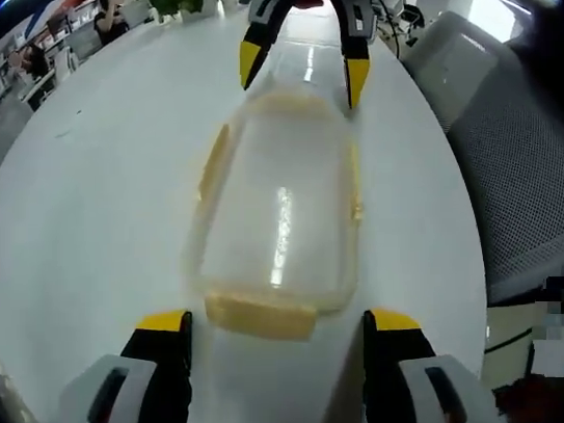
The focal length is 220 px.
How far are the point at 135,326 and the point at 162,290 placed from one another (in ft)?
0.12

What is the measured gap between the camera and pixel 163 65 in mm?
301

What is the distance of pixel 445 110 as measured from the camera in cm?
25.7

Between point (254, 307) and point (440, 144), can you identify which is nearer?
point (254, 307)

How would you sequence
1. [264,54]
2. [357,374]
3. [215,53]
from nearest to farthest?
[357,374] < [264,54] < [215,53]

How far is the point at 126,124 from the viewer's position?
217 millimetres

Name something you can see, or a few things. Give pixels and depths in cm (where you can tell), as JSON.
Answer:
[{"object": "white table", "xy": [86, 208]}, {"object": "side latches", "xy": [213, 166], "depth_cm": 17.4}, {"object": "clear container", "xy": [277, 217]}]

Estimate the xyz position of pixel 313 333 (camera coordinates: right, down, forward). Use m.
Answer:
(0.018, 0.072, 0.115)

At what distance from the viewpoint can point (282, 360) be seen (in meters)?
0.11

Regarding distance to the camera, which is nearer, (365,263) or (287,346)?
(287,346)

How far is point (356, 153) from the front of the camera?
18.0 cm

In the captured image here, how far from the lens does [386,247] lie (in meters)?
0.14

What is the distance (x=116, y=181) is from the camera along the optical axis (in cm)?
17.2

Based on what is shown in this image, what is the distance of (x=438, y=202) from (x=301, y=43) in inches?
14.16

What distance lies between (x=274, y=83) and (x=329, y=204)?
17.6 cm

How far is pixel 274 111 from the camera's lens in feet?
0.68

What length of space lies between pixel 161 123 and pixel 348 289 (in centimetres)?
24.6

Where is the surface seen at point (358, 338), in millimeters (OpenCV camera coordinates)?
(46, 77, 112)
